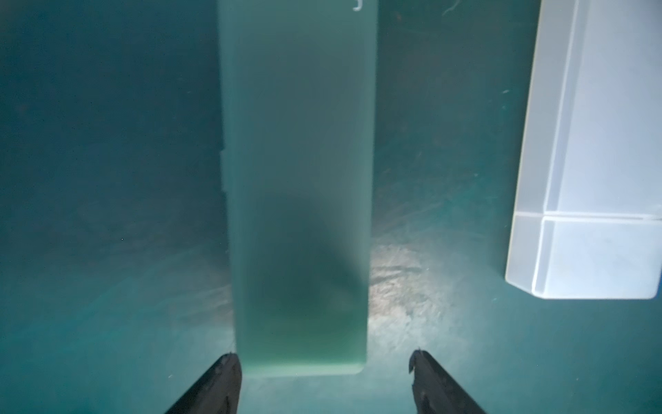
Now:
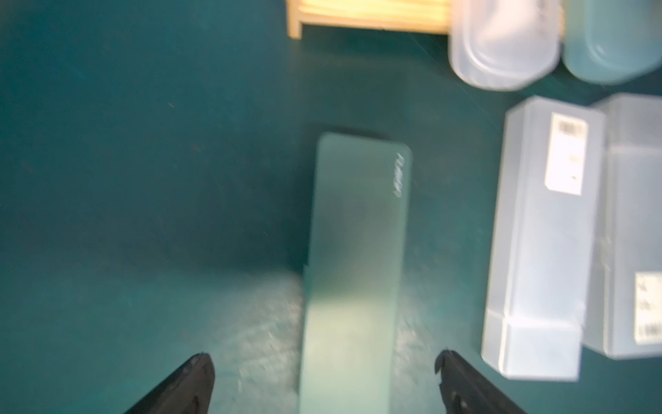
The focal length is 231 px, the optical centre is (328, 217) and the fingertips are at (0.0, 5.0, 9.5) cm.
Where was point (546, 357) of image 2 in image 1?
[606, 270]
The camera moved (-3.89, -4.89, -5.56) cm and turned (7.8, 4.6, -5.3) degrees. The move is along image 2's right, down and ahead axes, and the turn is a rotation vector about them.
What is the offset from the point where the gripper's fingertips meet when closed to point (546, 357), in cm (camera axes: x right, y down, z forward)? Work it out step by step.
In image 1: (606, 270)
Lens distortion: small, but non-square pixels can throw off triangulation
Estimated depth ≈ 19.2 cm
Right of the camera ≈ 18.2 cm
Down from the camera ≈ 10.9 cm
From the fingertips = (right, down, depth) − fingertips = (18.2, 10.9, 19.2) − (0.0, 5.0, 9.5) = (18.2, 5.9, 9.7) cm
Between the fingers? no
